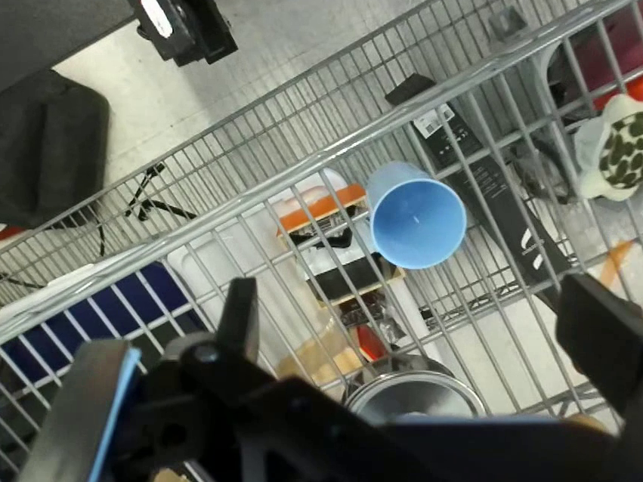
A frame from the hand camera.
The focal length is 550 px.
how far away is the point at column 528, row 332 from the camera in this shot
Answer: The point at column 528, row 332 appears at a camera distance of 113.6cm.
What distance is there between the point at column 512, row 348 and the point at column 118, row 94?
Answer: As the crow flies, the point at column 512, row 348 to the point at column 118, row 94 is 91.3cm.
the depth at the point at column 493, row 199?
Answer: The point at column 493, row 199 appears at a camera distance of 81.4cm.
